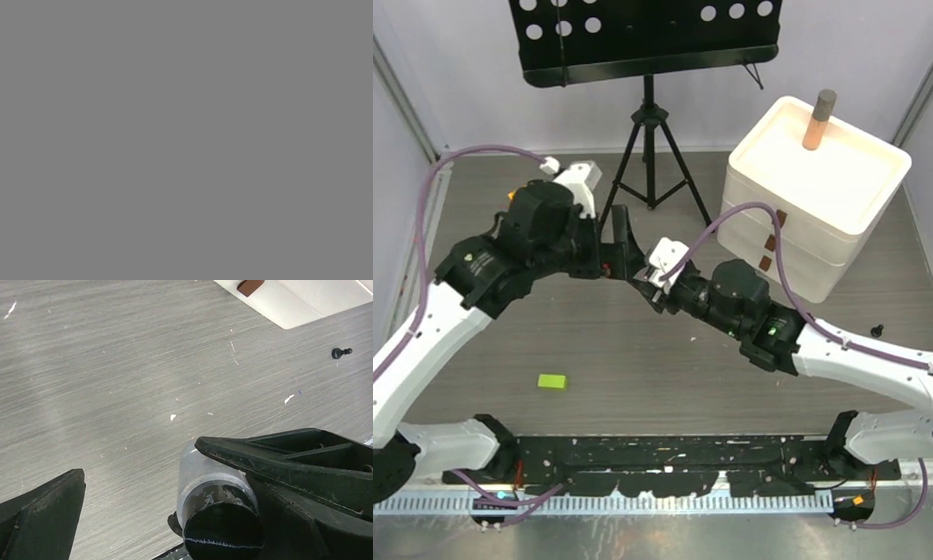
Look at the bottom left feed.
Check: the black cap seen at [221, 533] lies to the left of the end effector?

No.

